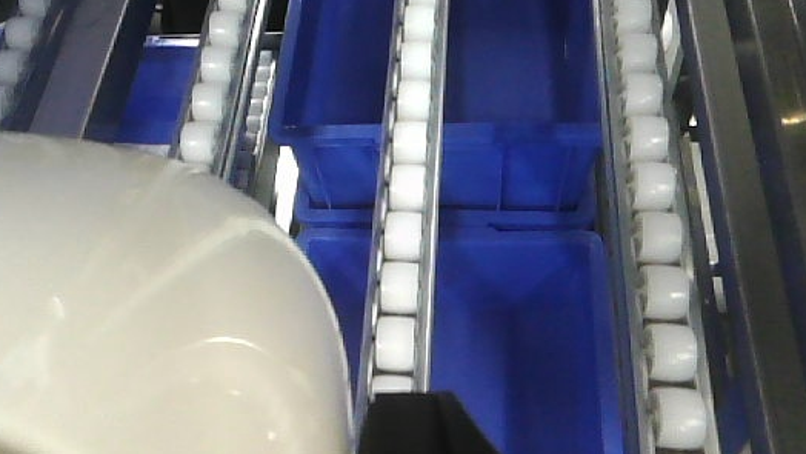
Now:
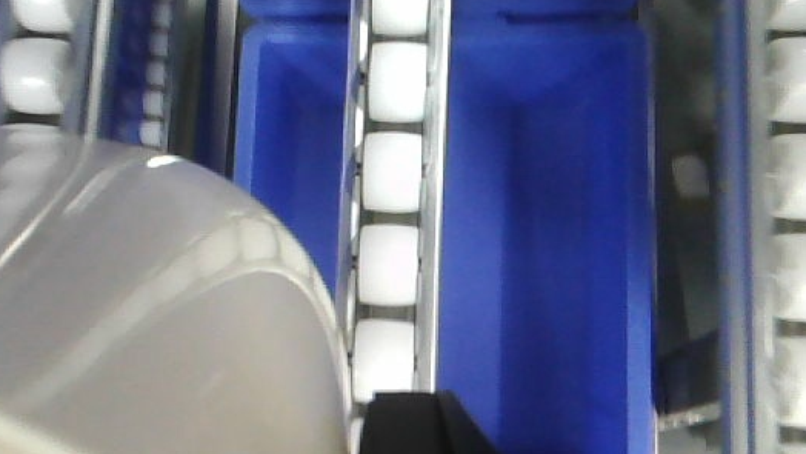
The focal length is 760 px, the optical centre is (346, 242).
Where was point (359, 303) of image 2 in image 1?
[377, 321]
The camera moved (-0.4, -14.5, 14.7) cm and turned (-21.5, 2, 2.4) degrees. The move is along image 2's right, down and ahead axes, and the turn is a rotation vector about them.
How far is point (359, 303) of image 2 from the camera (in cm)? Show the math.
In image 1: (377, 321)
Lens distortion: small
Without the rotation = (377, 321) rotated by (21.5, -2, -2.4) degrees = (348, 30)
Shift in y = 30 - 303 = -273 px
Pixels from centre = 30 - 242 = -212 px
Depth = (focal length * move down - pixels from centre * move ahead) / shift = (760 * (-14.5) - (-212) * 14.7) / (-273) = (-11020 - (-3116.4)) / (-273) = -7903.6 / (-273) = 29.0 cm
